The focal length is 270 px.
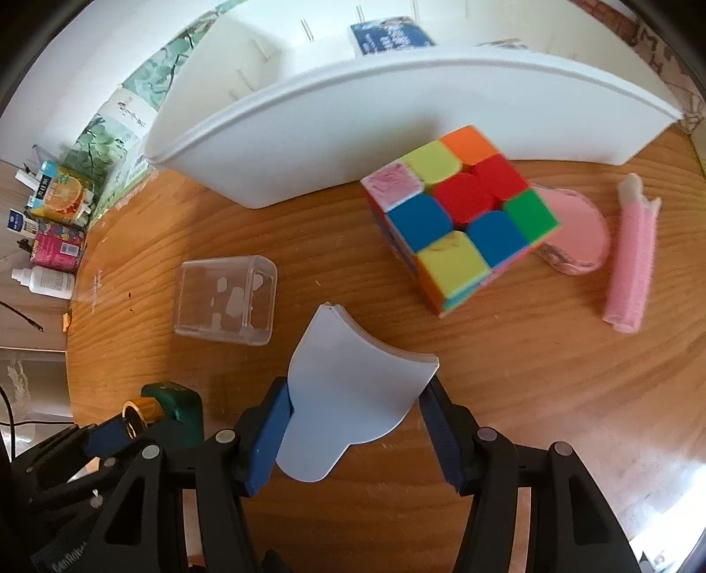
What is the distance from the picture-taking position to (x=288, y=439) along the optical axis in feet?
0.359

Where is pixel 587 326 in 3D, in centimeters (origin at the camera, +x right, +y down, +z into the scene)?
(12.7, 0.8, 11.1)

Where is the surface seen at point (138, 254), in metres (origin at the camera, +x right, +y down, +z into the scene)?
(-0.213, -0.056, 0.197)

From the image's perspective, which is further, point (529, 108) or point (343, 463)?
point (343, 463)

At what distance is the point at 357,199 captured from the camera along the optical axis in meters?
0.149

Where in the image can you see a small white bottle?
(44,280)

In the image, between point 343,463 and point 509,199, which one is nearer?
point 509,199

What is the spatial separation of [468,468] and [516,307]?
90 millimetres

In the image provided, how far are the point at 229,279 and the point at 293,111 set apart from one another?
0.113m

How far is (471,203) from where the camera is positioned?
0.080 meters

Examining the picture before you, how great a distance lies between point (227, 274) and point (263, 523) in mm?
176

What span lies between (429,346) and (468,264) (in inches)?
2.43

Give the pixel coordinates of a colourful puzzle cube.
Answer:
[459,216]

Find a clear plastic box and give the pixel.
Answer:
[225, 300]

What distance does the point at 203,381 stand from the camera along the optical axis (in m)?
0.161

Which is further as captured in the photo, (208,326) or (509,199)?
(208,326)

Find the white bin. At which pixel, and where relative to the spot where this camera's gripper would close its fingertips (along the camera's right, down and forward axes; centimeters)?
(397, 115), offset (1.5, -11.8, -3.8)

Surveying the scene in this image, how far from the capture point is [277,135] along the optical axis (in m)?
0.093

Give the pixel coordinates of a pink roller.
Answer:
(631, 264)

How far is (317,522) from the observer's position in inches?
5.23

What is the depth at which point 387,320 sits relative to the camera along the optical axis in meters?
0.138

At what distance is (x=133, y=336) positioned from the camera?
187 millimetres

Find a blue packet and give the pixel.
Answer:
[388, 37]
